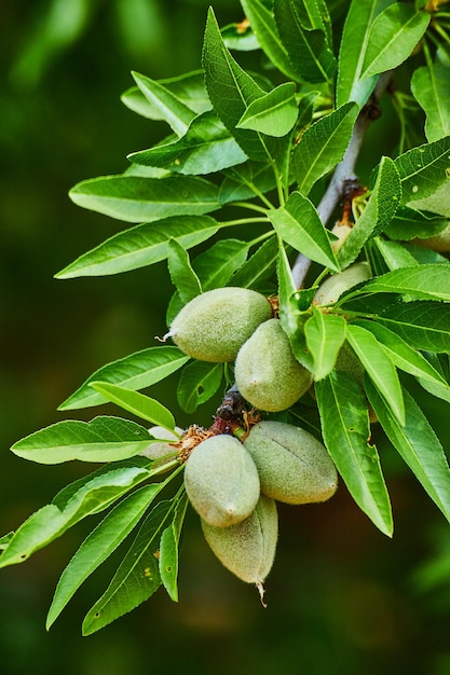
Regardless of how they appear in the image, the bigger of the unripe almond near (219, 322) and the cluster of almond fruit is the cluster of almond fruit.
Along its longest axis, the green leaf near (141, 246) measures 66 mm.
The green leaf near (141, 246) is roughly 16 mm across.
